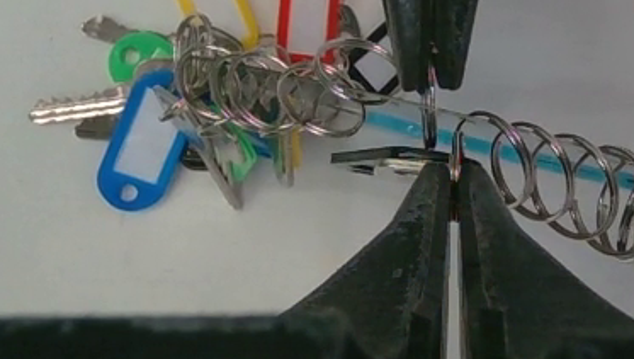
Query: From the viewpoint of this shot, is the spot at (597, 116) under 20 in away? Yes or no?
Result: Yes.
Query: Compute the depth of the spot at (165, 136) in camera coordinates.
Result: That's 10.3 in.
Query: Camera distance of the spot at (373, 218)?
Result: About 11.2 in from the camera.
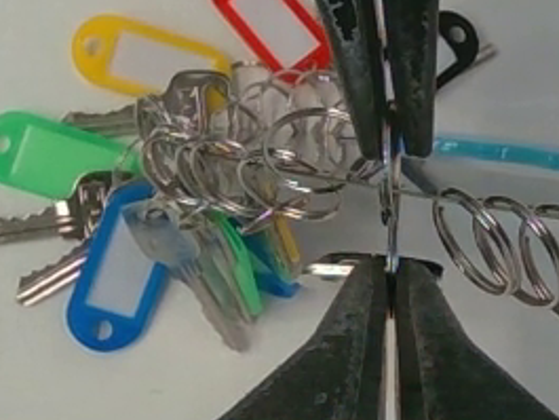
Query: From the viewpoint of this shot, is the spot at (285, 58) under 20 in away? Yes or no?
Result: Yes.
Query: Compute the depth of the spot at (209, 66) in camera coordinates.
Result: That's 11.4 in.
Query: Camera distance of the spot at (55, 328)?
Result: About 10.6 in from the camera.
